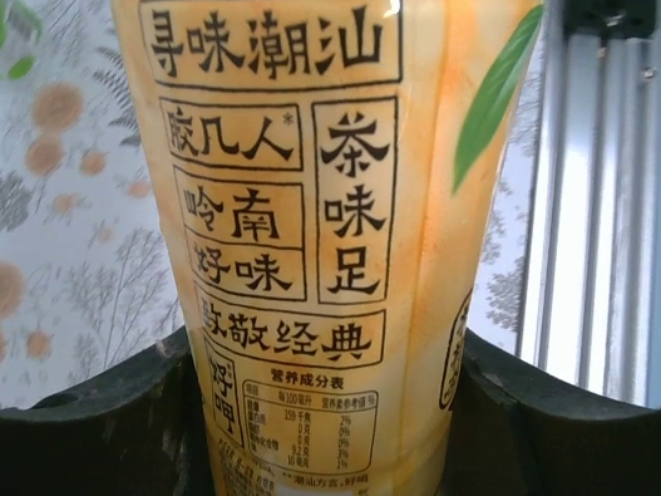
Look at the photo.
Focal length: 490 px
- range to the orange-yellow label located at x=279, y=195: 63mm
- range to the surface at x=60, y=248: 359mm
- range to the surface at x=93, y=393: 77mm
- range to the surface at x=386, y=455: 85mm
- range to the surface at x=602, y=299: 353mm
